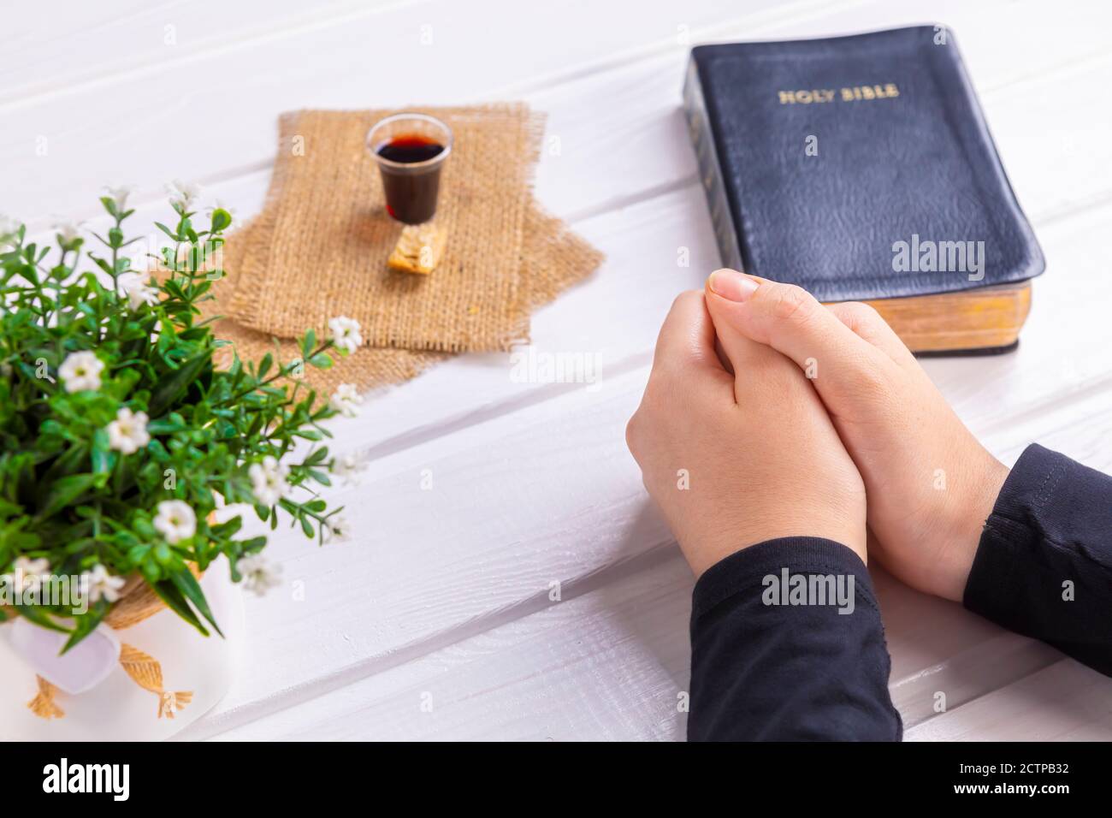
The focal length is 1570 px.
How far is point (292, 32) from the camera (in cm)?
74.9
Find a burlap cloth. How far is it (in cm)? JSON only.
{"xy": [357, 238], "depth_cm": 67.0}
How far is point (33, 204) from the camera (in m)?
0.68
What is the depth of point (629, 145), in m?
0.71
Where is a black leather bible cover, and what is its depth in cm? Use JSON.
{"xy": [854, 166], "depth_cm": 66.5}
